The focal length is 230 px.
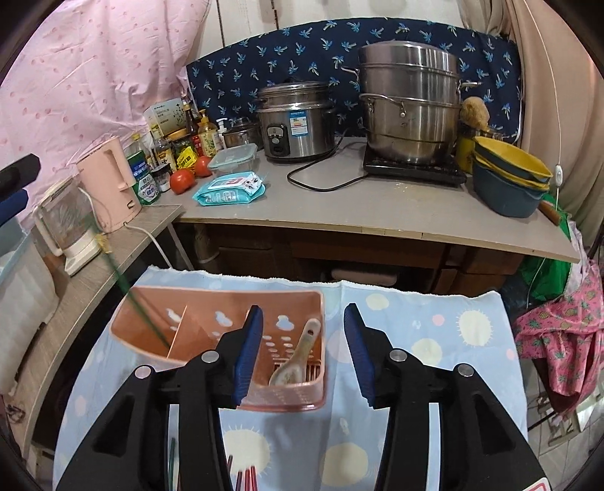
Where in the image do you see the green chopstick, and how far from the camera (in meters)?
(141, 312), 0.189 meters

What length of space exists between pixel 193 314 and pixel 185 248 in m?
0.579

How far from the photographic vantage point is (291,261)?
713 mm

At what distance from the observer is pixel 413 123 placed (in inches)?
17.48

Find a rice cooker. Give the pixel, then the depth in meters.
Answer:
[295, 121], 0.608 meters

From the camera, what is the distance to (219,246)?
756 mm

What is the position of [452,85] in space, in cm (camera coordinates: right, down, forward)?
(35.5, -40.2, 36.0)

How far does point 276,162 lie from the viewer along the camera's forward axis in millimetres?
745

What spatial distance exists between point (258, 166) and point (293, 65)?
0.464 meters

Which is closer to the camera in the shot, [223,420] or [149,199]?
[223,420]

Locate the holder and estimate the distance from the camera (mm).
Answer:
(287,397), 177 mm

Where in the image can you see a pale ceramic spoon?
(298,359)

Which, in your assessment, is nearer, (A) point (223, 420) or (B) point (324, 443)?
(B) point (324, 443)

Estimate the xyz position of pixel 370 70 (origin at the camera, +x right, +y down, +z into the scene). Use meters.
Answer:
(0.164, -0.447, 0.423)

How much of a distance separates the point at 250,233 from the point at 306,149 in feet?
1.015

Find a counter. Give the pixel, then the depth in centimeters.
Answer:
(378, 212), 45.7 centimeters

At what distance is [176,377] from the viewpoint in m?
0.067

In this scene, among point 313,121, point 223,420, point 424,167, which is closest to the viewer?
point 223,420

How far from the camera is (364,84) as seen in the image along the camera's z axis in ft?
1.560

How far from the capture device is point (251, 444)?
0.189m

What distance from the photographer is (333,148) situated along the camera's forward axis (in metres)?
0.740

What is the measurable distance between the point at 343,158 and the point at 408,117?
29.8 cm
